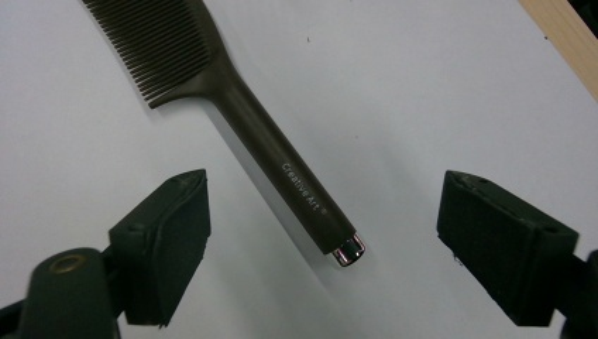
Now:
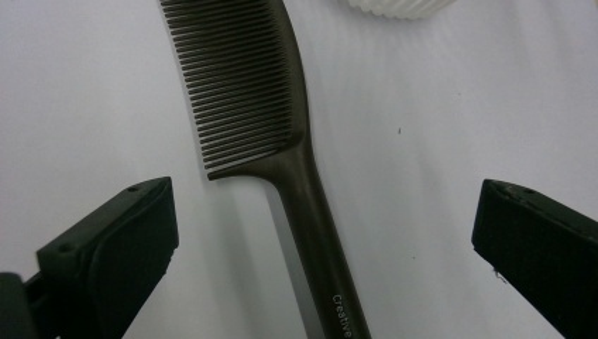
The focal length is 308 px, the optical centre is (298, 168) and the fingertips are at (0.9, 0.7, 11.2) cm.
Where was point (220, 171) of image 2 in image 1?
[158, 99]
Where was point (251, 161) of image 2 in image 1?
[182, 84]
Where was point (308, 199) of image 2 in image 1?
[240, 100]
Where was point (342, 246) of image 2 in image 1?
[281, 130]
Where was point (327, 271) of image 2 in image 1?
[272, 148]
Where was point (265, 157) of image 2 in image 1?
[192, 77]
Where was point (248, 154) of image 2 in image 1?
[178, 79]
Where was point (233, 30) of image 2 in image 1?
out of view
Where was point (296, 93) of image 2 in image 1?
[197, 9]
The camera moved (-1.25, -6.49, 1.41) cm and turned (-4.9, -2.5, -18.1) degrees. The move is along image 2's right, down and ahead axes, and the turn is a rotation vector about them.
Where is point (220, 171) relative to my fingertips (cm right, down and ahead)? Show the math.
In image 1: (158, 99)
Lens distortion: small
With the camera's turn undone = (158, 99) rotated by (4.9, 2.5, 18.1) degrees = (203, 34)
Parallax in y = 34 - 171 = -137 px
Pixels from centre = 34 - 168 = -134 px
Depth = (focal length * move down - pixels from centre * move ahead) / parallax = (308 * (-6.49) - (-134) * 1.41) / (-137) = (-1998.92 - (-188.94)) / (-137) = -1809.98 / (-137) = 13.2 cm
Right of the camera = (x - centre x) * depth / focal length = (220 - 298) * 13.2 / 308 = -3.3 cm
Down from the camera = (y - centre y) * depth / focal length = (171 - 168) * 13.2 / 308 = 0.1 cm
From the fingertips = (right, down, depth) - fingertips = (-3.3, 0.1, 13.2) - (0.9, 0.7, 11.2) = (-4.2, -0.6, 2.0) cm
Between the fingers? no
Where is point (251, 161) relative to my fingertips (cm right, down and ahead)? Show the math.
In image 1: (182, 84)
Lens distortion: small
With the camera's turn undone = (182, 84) rotated by (4.9, 2.5, 18.1) degrees = (230, 26)
Parallax in y = 26 - 161 = -135 px
Pixels from centre = 26 - 168 = -142 px
Depth = (focal length * move down - pixels from centre * move ahead) / parallax = (308 * (-6.49) - (-142) * 1.41) / (-135) = (-1998.92 - (-200.22)) / (-135) = -1798.7 / (-135) = 13.3 cm
Right of the camera = (x - centre x) * depth / focal length = (251 - 298) * 13.3 / 308 = -2.0 cm
Down from the camera = (y - centre y) * depth / focal length = (161 - 168) * 13.3 / 308 = -0.3 cm
From the fingertips = (right, down, depth) - fingertips = (-2.0, -0.3, 13.3) - (0.9, 0.7, 11.2) = (-2.9, -1.0, 2.1) cm
Between the fingers? no
